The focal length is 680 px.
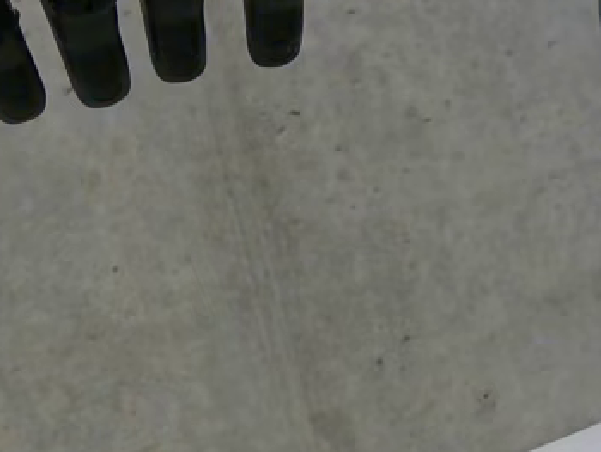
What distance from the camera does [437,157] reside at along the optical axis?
0.743 metres

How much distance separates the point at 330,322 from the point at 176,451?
20.1 centimetres

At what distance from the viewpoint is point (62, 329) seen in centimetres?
61.8

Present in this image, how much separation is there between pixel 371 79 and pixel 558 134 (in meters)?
0.237

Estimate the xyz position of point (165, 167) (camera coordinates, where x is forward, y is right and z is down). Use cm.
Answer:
(65.8, -13.0, -5.5)

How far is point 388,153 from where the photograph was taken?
727mm

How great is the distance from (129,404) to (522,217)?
47.4 centimetres

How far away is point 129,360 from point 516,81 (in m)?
0.520

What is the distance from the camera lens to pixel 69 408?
613 millimetres

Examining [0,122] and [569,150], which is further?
[569,150]

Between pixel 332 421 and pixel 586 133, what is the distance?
45.0 cm

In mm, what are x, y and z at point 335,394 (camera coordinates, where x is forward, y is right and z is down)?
(688, 36, 175)

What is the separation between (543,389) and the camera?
760mm

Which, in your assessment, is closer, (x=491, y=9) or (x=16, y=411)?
(x=16, y=411)

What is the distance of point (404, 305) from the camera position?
2.357ft

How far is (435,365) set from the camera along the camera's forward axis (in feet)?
2.371

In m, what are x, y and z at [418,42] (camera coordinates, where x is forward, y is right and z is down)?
(0.747, 0.126, -0.196)

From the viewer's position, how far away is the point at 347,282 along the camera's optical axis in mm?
702

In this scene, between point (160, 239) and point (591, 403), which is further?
point (591, 403)

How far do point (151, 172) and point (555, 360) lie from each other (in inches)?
19.54

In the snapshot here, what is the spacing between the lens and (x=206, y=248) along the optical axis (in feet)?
2.176
